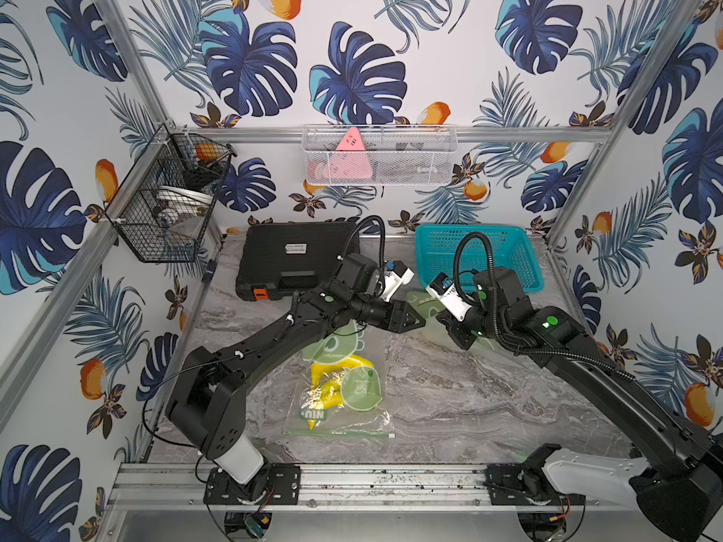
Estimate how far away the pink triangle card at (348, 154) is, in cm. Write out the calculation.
Opposite edges: (348, 128), (348, 179)
Real size: about 13.1 cm
Size in pixels = 179 - 128 = 51 px
Focal length: about 350 px
Distance from the camera = focal length * real size / size in pixels = 350 * 13.1 / 51 = 89.9 cm
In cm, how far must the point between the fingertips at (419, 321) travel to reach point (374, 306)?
13.1
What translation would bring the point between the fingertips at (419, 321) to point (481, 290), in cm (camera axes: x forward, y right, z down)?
-19.6, 7.2, -7.6
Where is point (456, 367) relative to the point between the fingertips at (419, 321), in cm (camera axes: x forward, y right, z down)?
16.6, 12.2, 14.3
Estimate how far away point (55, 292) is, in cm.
60.2
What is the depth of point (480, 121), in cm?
94.0
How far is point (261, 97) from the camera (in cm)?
88.9
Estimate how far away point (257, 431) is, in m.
0.834
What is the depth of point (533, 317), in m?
0.537
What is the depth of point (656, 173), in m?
0.811
